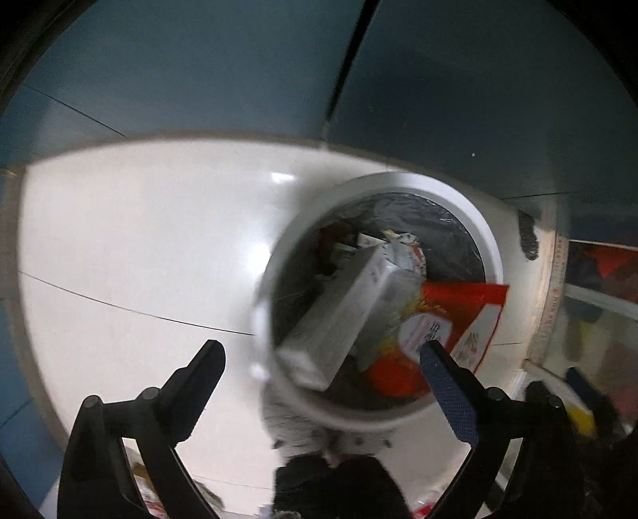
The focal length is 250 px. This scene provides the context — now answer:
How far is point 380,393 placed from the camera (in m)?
0.254

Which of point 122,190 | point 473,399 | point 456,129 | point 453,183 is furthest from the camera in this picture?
point 453,183

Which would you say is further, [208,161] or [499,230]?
[499,230]

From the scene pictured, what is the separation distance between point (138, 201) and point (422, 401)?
0.508m

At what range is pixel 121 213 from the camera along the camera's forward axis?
0.318m

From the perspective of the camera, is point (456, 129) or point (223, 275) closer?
point (456, 129)

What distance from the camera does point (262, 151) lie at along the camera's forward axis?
345 mm

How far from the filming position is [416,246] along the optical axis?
30.3 centimetres

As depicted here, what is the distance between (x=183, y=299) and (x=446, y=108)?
1.452ft

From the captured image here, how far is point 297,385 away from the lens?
0.207 metres

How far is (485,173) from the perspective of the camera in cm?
30.6

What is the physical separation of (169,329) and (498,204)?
2.302ft

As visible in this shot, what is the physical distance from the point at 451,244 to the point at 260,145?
0.310 metres

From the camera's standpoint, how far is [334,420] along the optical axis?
0.659 ft

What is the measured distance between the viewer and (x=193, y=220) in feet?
1.117

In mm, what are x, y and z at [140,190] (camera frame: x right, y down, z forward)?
(-311, -140, 320)

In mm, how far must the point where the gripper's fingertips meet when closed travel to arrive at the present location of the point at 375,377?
182

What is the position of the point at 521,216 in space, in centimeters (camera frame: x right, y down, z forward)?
(49.4, -13.5, 43.6)

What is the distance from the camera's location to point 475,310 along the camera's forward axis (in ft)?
0.721

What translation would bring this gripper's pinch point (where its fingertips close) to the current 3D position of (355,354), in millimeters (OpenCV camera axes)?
(48, 80, 191)

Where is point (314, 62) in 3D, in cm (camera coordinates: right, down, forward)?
(-0.5, -17.9, 15.1)

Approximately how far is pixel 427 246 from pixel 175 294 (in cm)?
38.6

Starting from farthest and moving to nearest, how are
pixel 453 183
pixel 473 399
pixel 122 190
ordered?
pixel 453 183 > pixel 122 190 > pixel 473 399

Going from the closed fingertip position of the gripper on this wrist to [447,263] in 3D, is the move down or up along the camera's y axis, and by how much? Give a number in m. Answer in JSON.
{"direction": "up", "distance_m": 0.044}

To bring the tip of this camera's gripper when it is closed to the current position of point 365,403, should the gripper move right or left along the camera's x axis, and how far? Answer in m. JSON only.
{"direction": "right", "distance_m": 0.050}

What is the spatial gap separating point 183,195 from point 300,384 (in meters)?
0.327
